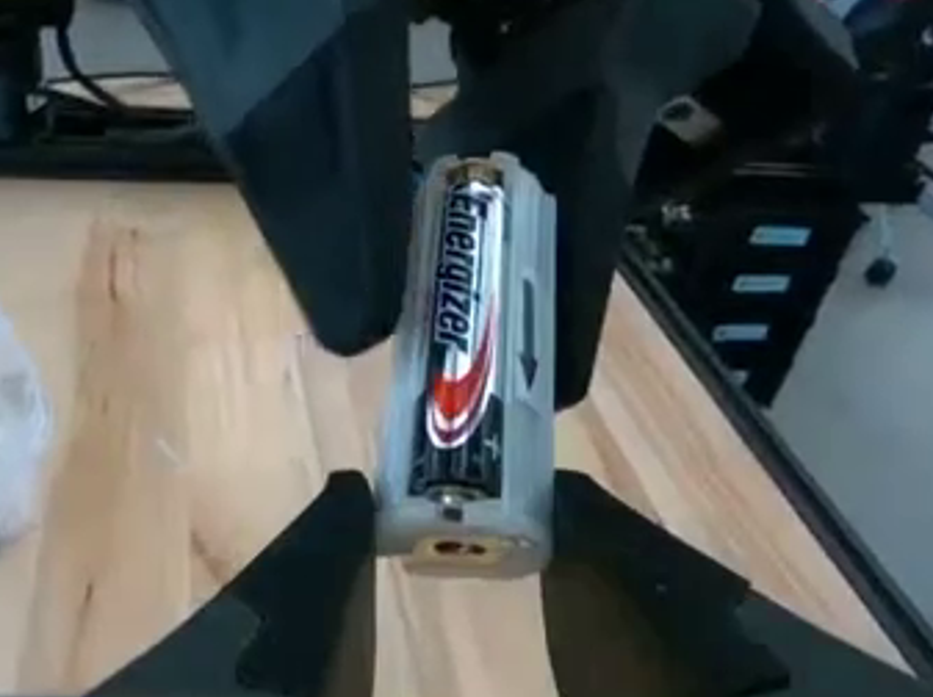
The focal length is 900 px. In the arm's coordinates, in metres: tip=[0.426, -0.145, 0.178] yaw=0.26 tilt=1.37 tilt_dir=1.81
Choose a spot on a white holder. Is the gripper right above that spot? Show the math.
White holder: pixel (458, 521)
Going straight down, the gripper lands at: (458, 509)
Error right in the picture ≈ -0.002 m
Error up in the picture ≈ -0.011 m
Picture right, in the arm's axes = (cos(yaw), sin(yaw)) = (cos(0.26), sin(0.26)) = (0.966, 0.257)
Picture up, in the arm's axes = (-sin(yaw), cos(yaw)) = (-0.257, 0.966)
Move = error right * picture right + error up * picture up = -0.002 * (0.966, 0.257) + (-0.011) * (-0.257, 0.966) = (0.001, -0.011) m
Goal = tip + move = (0.426, -0.145) + (0.001, -0.011) = (0.427, -0.156) m
Length of the move = sqrt(0.001^2 + (-0.011)^2) = 0.011 m
Lined up (within 0.02 m)? 0.011 < 0.02, so yes
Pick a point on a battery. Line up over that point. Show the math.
Battery: pixel (472, 333)
Going straight down, the gripper lands at: (458, 509)
Error right in the picture ≈ -0.001 m
Error up in the picture ≈ 0.009 m
Picture right, in the arm's axes = (cos(yaw), sin(yaw)) = (cos(0.26), sin(0.26)) = (0.966, 0.257)
Picture up, in the arm's axes = (-sin(yaw), cos(yaw)) = (-0.257, 0.966)
Move = error right * picture right + error up * picture up = -0.001 * (0.966, 0.257) + 0.009 * (-0.257, 0.966) = (-0.003, 0.008) m
Goal = tip + move = (0.426, -0.145) + (-0.003, 0.008) = (0.423, -0.137) m
Length of the move = sqrt((-0.003)^2 + 0.008^2) = 0.009 m
Lined up already (within 0.02 m)? 0.009 < 0.02, so yes
